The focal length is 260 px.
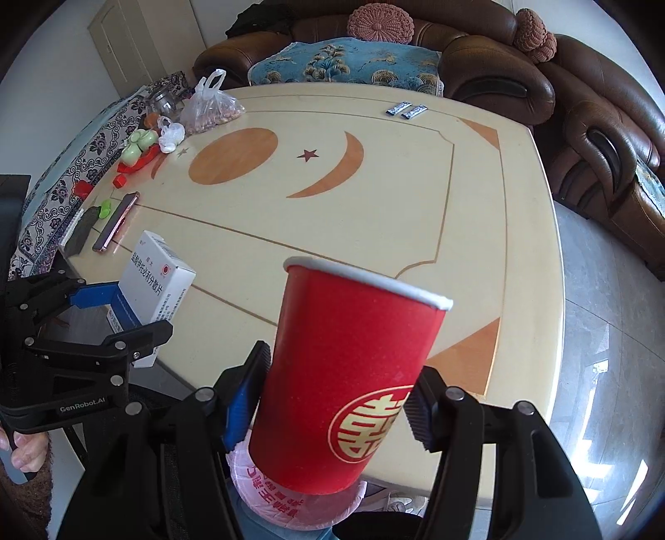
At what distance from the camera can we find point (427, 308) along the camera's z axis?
71 mm

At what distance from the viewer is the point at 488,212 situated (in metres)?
0.321

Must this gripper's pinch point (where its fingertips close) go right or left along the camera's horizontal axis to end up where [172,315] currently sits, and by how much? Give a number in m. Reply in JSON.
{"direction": "left", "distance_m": 0.110}

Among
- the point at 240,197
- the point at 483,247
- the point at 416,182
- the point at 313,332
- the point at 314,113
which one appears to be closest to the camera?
the point at 313,332

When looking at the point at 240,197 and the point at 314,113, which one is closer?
the point at 240,197

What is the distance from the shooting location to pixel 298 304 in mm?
78

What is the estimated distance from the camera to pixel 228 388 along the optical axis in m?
0.078

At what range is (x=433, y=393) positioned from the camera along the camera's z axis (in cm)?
7.9

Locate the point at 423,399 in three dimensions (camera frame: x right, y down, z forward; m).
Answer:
(0.033, 0.042, 0.079)

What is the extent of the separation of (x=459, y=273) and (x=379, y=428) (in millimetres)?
259

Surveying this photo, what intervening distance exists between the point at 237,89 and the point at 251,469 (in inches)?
44.26

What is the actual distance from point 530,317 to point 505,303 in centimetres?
4.3

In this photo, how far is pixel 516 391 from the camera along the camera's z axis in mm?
214

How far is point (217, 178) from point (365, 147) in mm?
281

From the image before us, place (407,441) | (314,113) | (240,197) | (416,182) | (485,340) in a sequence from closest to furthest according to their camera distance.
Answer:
(407,441) → (485,340) → (416,182) → (240,197) → (314,113)

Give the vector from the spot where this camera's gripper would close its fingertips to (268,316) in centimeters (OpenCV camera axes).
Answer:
(-7.2, 0.5, 16.3)

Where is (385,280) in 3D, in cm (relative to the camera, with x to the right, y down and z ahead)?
(1.6, 0.0, 6.9)

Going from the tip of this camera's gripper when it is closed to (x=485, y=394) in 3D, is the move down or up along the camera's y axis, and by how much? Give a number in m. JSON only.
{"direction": "down", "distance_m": 0.088}

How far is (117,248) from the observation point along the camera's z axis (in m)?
0.394

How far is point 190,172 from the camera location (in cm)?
45.5

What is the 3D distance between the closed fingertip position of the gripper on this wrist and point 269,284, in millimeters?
199

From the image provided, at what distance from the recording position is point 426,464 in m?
0.199

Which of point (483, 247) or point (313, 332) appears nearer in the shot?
point (313, 332)

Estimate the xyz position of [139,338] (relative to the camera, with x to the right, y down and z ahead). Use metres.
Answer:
(-0.115, 0.035, 0.120)

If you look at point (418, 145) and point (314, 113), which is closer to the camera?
point (418, 145)

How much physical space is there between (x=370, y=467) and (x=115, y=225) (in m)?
0.627

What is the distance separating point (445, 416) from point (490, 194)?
393 mm
